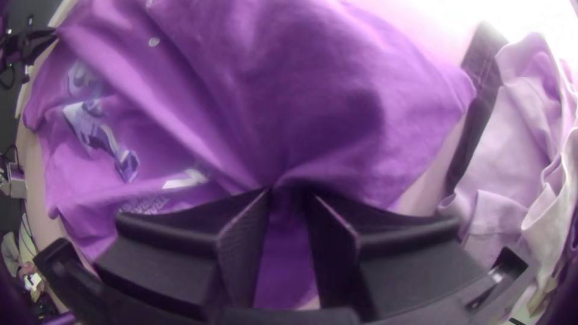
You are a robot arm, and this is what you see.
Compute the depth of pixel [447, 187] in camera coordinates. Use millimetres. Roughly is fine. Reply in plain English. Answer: The camera sees pixel [447, 187] at a depth of 117 millimetres.
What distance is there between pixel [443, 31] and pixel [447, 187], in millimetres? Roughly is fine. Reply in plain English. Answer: The actual distance between pixel [443, 31] and pixel [447, 187] is close to 142 millimetres.
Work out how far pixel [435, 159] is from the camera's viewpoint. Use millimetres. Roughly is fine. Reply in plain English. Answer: Pixel [435, 159] sits 121 millimetres from the camera.
